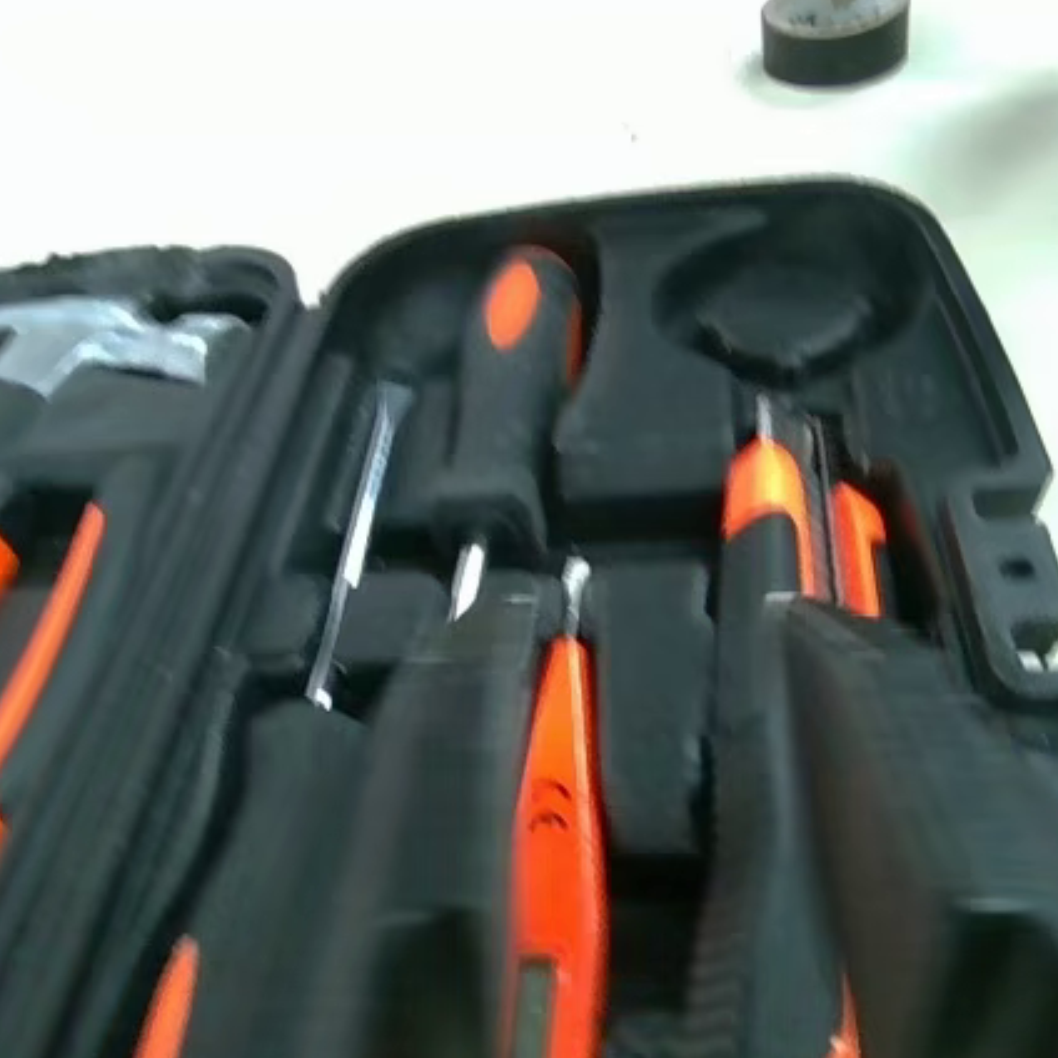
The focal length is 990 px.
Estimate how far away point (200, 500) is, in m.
0.171
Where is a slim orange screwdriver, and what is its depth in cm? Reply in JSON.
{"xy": [552, 827], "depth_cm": 13.1}
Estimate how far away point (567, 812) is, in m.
0.131
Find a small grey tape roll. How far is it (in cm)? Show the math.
Location: (834, 26)
Edge pixels: (762, 31), (907, 31)
Size in pixels = 907 - 762 = 145 px
Real size ~ 4.3 cm
Depth = focal length * real size / size in pixels = 990 * 4.3 / 145 = 29.4 cm
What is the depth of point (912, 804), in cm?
6.5
